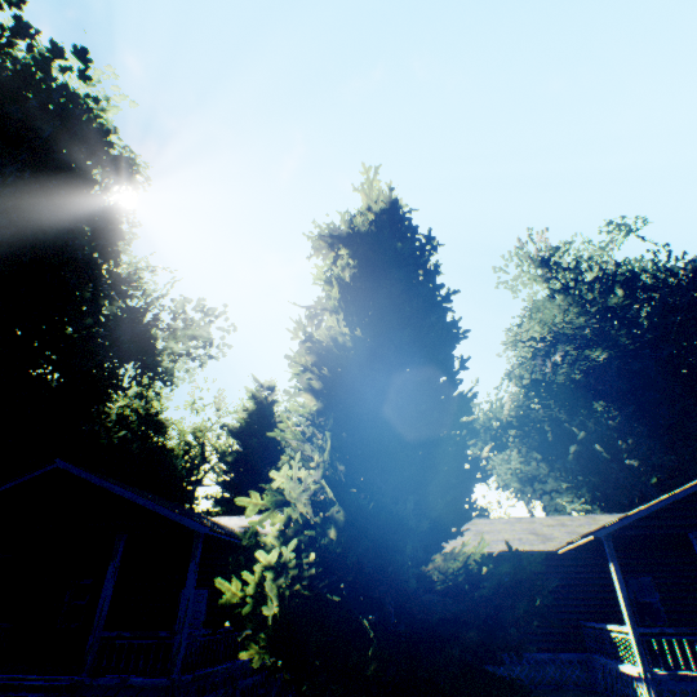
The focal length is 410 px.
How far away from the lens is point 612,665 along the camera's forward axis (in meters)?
12.3

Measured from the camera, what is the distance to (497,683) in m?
5.38

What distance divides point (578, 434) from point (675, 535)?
12.7 m

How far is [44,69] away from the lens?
1770 centimetres

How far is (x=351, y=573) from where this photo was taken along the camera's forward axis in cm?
604

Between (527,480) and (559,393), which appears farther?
(527,480)

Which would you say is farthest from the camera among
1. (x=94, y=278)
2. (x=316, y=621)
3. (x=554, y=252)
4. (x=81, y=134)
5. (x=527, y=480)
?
(x=527, y=480)

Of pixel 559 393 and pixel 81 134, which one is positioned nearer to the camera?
pixel 81 134

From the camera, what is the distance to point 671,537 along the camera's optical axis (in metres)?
13.0

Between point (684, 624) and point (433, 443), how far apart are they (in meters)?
15.5

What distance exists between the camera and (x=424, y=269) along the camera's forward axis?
11055 millimetres

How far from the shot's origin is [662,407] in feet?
88.7

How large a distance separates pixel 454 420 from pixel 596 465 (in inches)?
927

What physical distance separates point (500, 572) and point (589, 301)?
94.6 feet

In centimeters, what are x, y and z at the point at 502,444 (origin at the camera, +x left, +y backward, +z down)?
(-1195, -3137, 748)

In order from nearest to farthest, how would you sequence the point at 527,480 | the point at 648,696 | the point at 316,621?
the point at 316,621 < the point at 648,696 < the point at 527,480

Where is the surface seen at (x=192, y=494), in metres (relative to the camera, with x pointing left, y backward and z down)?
(14.09, -37.62, 13.43)

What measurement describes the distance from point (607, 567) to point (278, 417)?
34.9 metres

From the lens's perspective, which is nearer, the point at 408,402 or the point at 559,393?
the point at 408,402

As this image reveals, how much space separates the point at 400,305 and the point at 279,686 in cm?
1149

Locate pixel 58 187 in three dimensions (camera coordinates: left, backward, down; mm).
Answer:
(13644, -20061, -7541)

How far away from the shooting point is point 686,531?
12142mm

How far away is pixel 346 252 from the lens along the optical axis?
410 inches
